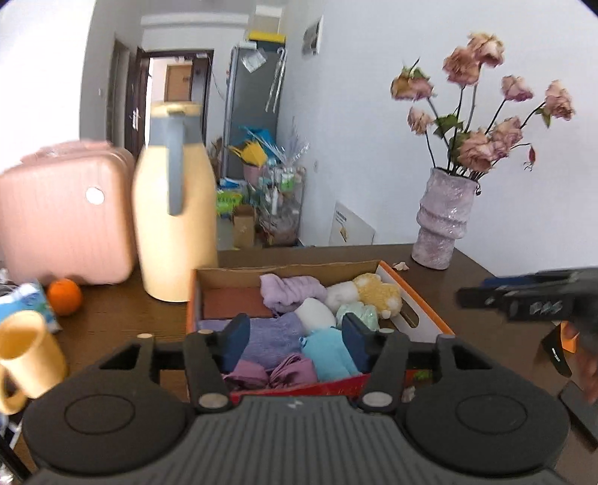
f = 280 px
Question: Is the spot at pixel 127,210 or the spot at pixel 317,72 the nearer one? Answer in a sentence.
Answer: Pretty sure it's the spot at pixel 127,210.

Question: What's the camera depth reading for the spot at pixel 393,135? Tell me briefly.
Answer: Estimated at 112.4 cm.

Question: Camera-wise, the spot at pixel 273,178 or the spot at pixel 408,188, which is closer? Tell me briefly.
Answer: The spot at pixel 408,188.

